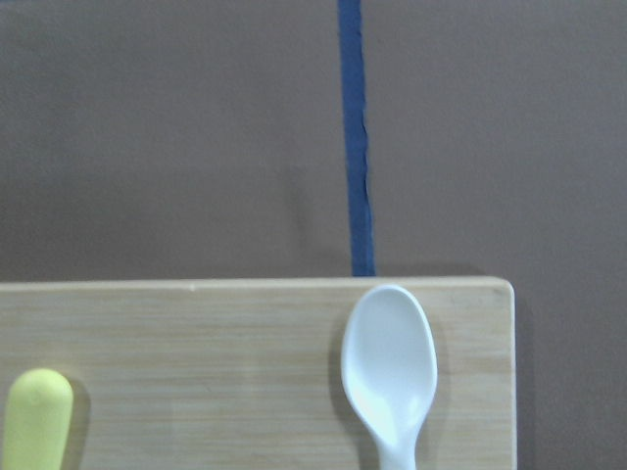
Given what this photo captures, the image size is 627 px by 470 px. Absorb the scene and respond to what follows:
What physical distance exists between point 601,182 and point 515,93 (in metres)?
0.052

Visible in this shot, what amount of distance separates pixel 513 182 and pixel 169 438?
17.2 cm

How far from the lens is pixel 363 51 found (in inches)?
7.50

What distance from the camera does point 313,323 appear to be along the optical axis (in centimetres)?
17.4

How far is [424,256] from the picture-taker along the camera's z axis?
0.189 meters

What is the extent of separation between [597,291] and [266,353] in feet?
0.454

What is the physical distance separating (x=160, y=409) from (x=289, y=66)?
0.147 metres

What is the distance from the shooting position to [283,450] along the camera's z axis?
17.4 cm

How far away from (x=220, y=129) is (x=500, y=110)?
11.7 cm

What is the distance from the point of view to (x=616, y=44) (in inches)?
7.51

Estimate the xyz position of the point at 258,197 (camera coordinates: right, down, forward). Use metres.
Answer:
(-0.023, -0.017, 0.190)

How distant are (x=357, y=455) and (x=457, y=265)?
85 mm

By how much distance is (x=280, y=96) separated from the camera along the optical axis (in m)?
0.191

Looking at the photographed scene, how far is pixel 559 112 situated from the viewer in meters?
0.191

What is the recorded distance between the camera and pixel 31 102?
7.53 inches

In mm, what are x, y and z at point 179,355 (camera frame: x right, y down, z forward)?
(-51, 45, 175)

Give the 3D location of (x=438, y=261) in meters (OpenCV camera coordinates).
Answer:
(0.051, 0.010, 0.189)

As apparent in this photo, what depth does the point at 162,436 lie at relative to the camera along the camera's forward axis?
174 mm
